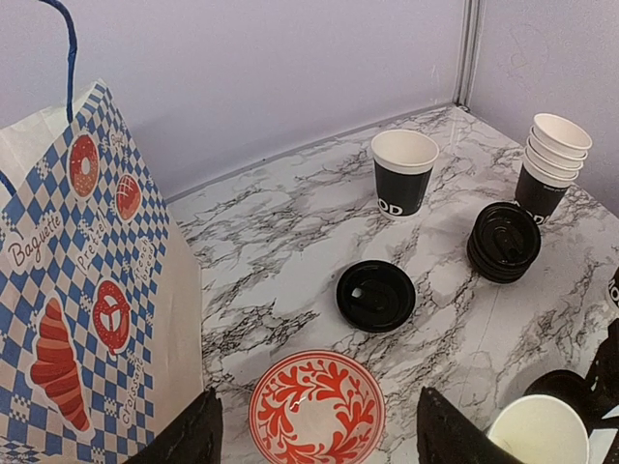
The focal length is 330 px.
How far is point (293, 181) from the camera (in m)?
0.545
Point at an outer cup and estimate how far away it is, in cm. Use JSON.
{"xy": [404, 154], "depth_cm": 41.7}
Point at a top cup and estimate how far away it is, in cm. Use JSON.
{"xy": [546, 125], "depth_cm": 35.5}
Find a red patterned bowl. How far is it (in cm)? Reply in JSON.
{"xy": [316, 408], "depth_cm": 28.6}
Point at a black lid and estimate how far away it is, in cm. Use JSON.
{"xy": [374, 289], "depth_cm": 37.2}
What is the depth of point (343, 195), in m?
0.510
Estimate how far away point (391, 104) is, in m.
0.680
